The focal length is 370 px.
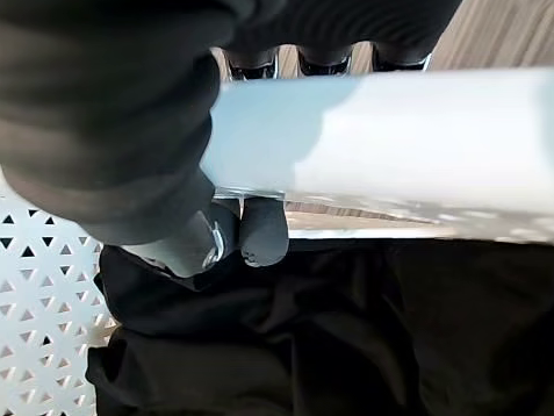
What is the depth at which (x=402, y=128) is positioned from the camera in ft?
0.223

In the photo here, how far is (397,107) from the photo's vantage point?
6.7 centimetres

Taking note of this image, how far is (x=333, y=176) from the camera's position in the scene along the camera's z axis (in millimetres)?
76

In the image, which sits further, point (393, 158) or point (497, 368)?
point (497, 368)

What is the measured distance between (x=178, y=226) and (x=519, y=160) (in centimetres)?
6.4

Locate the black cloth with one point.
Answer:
(316, 394)

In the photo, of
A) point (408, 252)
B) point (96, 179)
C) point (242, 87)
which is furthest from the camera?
point (408, 252)

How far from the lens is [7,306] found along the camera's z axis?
17.3 cm

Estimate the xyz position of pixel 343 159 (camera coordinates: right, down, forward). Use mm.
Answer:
(13, -10, 73)

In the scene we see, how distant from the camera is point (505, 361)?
0.503 ft

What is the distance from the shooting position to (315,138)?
0.238 feet

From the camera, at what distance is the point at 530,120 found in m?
0.062

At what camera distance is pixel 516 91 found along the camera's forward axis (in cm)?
6.0

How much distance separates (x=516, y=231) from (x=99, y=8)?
13.9cm

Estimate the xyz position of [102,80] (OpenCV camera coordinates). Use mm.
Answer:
(-20, -15, 45)

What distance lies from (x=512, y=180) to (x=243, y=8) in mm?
54

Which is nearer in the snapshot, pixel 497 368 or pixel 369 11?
pixel 369 11
